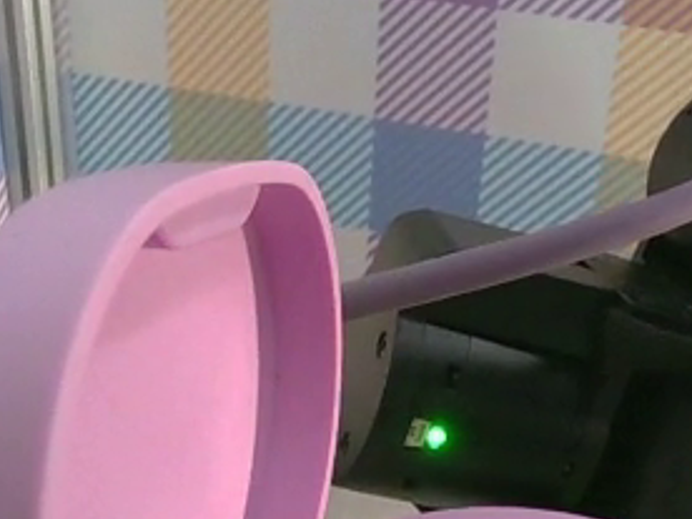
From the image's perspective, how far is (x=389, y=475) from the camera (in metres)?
0.219

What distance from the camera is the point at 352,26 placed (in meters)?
0.760

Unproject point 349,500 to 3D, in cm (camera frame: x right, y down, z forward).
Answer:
(0.2, 13.5, 54.9)

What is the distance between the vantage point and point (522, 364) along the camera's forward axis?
222mm

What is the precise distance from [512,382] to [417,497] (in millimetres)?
35

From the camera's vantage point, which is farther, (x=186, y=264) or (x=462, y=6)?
(x=462, y=6)

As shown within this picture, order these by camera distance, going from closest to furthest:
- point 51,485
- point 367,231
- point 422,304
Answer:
point 51,485, point 422,304, point 367,231

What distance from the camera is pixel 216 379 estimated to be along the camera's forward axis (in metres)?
0.089

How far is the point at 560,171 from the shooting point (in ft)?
2.360

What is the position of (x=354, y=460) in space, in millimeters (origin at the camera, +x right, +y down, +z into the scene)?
(2, 45, 222)

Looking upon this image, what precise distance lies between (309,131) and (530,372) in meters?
0.591

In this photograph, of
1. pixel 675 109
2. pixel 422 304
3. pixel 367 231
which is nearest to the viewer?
pixel 422 304

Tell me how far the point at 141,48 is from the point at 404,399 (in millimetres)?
675

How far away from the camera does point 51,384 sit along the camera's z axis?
0.050m

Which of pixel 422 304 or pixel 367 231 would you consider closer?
pixel 422 304

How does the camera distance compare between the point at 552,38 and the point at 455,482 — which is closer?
the point at 455,482

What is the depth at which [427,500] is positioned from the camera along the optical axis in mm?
224

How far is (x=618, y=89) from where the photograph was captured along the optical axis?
689 mm

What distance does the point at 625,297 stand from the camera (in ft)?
0.730

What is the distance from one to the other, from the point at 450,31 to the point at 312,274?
0.659 metres

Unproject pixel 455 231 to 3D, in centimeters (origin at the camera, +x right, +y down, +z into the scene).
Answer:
(2.6, -0.6, 23.1)

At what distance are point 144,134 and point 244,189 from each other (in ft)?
2.630
